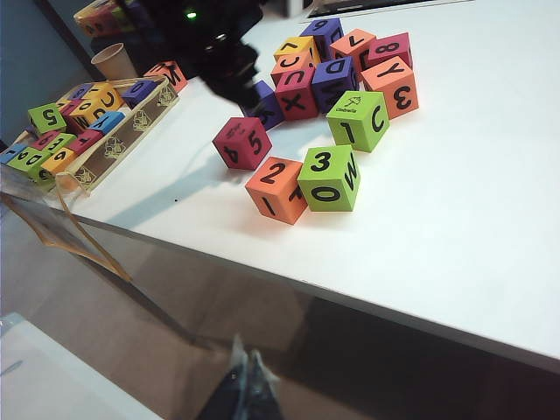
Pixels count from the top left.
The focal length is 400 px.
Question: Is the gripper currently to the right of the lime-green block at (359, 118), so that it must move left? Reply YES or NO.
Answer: NO

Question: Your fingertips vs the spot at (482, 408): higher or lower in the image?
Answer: higher

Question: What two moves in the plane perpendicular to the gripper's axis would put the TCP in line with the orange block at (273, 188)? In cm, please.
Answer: left: 1.0 cm, down: 12.0 cm

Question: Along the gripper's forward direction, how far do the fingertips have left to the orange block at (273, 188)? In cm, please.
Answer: 30.7 cm

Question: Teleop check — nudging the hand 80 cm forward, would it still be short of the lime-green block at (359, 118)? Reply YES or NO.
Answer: NO

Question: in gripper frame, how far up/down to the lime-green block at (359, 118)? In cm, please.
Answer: down: 6.7 cm

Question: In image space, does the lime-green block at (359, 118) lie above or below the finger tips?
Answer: above

